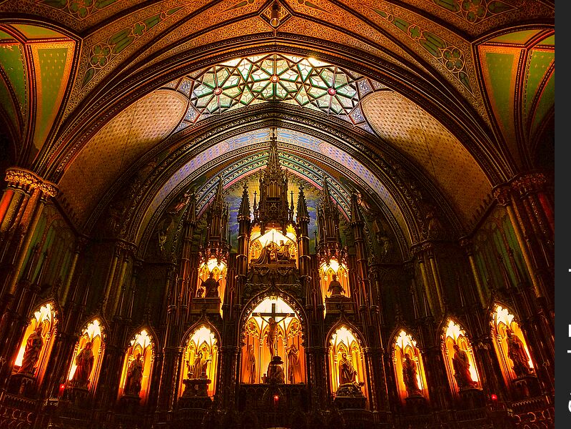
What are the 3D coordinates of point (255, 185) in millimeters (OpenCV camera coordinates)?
(-1656, -1582, 21885)

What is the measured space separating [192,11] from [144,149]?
6515mm

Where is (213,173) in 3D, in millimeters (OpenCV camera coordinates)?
(-3725, -2134, 20836)

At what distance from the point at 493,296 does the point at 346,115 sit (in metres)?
10.3

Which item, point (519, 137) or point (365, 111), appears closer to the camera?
point (519, 137)

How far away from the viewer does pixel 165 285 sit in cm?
1667

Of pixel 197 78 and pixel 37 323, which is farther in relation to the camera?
pixel 197 78

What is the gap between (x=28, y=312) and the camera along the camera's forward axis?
37.7ft

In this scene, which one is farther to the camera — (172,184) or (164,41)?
(172,184)

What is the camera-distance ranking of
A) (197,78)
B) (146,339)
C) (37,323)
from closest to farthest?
(37,323) < (146,339) < (197,78)

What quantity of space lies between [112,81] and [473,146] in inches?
508

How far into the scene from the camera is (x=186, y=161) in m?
18.8

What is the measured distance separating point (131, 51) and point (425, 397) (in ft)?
51.7

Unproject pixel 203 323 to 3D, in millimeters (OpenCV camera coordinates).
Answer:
(-2980, 3975, 14638)

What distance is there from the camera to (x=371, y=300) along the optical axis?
15.2m

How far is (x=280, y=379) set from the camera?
13538 millimetres

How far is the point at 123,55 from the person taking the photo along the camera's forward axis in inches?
560

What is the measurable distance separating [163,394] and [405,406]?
8.11 metres

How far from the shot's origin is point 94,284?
14.8 m

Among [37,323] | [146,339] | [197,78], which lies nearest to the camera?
[37,323]

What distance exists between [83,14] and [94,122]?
11.2 ft

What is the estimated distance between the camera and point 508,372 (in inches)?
477

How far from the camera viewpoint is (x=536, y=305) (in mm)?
11161
